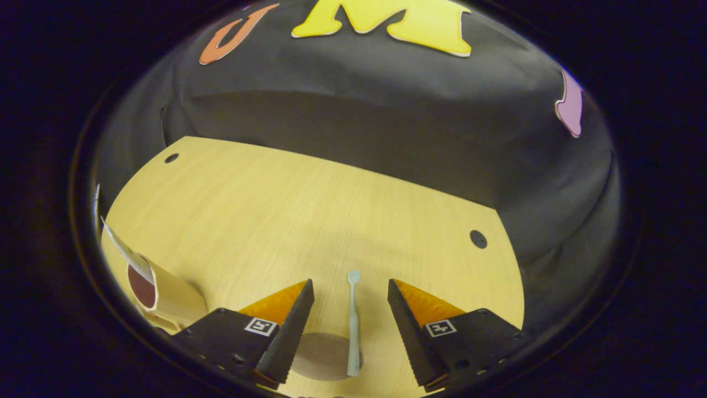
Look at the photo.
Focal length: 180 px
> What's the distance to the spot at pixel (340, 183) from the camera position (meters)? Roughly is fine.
Approximately 0.36 meters.
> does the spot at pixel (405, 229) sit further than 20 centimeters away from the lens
Yes.
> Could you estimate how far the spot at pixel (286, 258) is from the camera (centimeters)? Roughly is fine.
Approximately 22 centimeters.
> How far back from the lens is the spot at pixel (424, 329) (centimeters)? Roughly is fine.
Approximately 6 centimeters.
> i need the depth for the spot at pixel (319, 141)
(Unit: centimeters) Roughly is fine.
Approximately 36 centimeters.
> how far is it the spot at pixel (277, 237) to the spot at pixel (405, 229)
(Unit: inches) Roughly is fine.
Approximately 8 inches.
